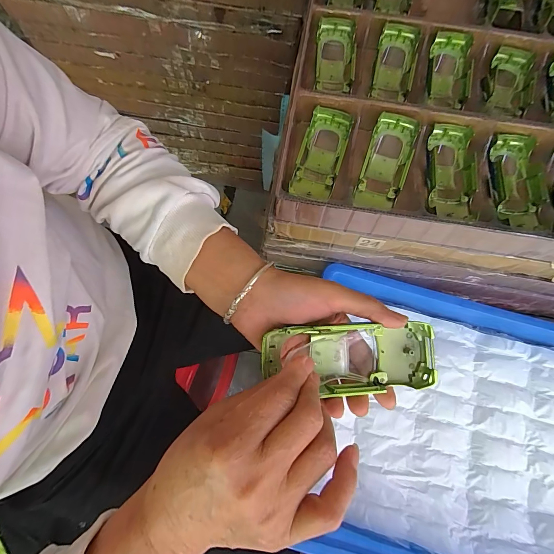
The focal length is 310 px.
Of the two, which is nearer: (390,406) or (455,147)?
(390,406)

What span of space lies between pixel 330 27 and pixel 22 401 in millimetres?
549

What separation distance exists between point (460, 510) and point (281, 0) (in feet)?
2.881

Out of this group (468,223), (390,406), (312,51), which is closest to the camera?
(390,406)

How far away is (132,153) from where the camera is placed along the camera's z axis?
0.269 meters

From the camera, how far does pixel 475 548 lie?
1.348 ft

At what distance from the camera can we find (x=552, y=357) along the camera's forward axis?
0.497m

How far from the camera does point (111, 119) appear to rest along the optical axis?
0.275 metres

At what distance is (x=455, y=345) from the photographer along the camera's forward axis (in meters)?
0.493

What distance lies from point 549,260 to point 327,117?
0.327 metres

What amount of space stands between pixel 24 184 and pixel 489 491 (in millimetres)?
637

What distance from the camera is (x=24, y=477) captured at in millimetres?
291

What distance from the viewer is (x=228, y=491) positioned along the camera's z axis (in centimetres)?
15.8

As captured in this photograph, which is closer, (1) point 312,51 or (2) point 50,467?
(2) point 50,467

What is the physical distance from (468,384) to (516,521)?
0.180 metres

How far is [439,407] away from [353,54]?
1.697 feet

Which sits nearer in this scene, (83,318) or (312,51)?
(83,318)

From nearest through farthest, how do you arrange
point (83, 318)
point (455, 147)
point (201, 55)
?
point (83, 318)
point (455, 147)
point (201, 55)

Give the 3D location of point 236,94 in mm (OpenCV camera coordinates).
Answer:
(-104, -470, 797)

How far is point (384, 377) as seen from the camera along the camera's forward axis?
0.815 feet

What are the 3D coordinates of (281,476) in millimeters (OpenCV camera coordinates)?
(2, 106, 166)

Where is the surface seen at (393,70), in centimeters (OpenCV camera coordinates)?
(16.6, -29.4, 44.0)

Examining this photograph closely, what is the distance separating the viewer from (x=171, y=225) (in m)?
0.261
